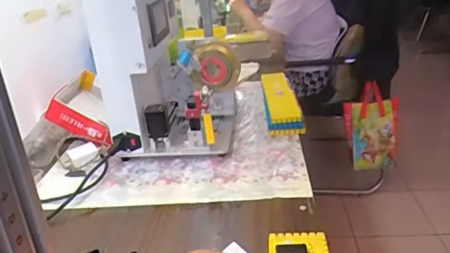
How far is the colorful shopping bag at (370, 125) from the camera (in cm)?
152.4
